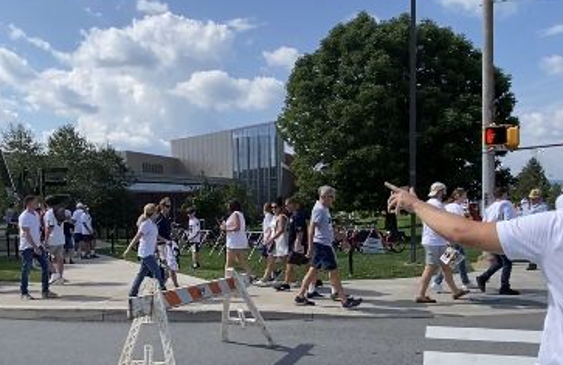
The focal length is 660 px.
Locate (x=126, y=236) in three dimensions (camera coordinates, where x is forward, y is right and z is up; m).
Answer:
(36.47, -8.69, -3.03)

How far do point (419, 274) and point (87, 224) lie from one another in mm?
11422

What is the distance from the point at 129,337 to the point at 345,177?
27.6m

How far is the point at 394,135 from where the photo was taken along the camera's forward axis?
1285 inches

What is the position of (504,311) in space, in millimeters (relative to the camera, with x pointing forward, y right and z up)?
(9871, 3241, -1887)

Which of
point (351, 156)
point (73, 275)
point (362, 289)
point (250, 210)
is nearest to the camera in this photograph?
point (362, 289)

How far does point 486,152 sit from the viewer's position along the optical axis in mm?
15032

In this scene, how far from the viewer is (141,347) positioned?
792 cm

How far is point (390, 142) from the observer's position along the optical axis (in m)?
32.7

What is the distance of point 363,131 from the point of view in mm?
32474

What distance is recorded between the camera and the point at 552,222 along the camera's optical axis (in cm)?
264

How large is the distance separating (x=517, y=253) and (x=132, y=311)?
3.88m

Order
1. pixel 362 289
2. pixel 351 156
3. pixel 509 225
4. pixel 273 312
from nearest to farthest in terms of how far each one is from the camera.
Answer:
1. pixel 509 225
2. pixel 273 312
3. pixel 362 289
4. pixel 351 156

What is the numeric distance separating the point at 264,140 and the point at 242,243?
67.5 metres

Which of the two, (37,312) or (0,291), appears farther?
(0,291)

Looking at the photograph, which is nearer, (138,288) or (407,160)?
(138,288)

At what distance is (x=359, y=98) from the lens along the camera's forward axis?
3259cm

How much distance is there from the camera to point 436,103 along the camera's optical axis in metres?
32.8

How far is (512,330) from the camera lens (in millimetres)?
8468

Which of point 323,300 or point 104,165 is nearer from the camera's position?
point 323,300

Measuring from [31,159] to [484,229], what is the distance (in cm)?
4031

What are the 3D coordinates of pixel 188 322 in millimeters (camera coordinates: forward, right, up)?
(9529, -1362, -2044)

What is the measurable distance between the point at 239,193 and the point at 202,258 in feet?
82.0
